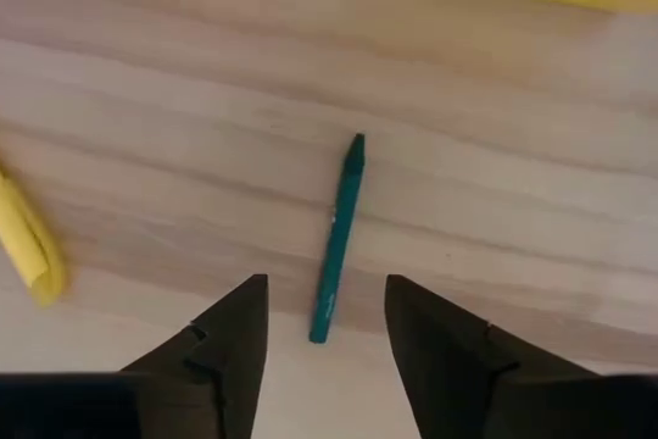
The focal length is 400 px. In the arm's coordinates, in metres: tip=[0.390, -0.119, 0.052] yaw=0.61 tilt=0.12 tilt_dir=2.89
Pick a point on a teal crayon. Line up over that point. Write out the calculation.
Teal crayon: pixel (350, 183)
Where the gripper would land: (329, 232)
Error right in the image ≈ 0.008 m
Error up in the image ≈ 0.020 m
Image right, in the arm's axes = (cos(yaw), sin(yaw)) = (cos(0.61), sin(0.61)) = (0.820, 0.573)
Image up, in the arm's axes = (-sin(yaw), cos(yaw)) = (-0.573, 0.820)
Move = error right × image right + error up × image up = 0.008 × (0.820, 0.573) + 0.020 × (-0.573, 0.820) = (-0.005, 0.021) m
Target = tip + move = (0.390, -0.119) + (-0.005, 0.021) = (0.385, -0.098) m
Length of the move = √((-0.005)² + 0.021²) = 0.022 m
Already lined up (within 0.02 m)? 0.022 ≥ 0.02, so no
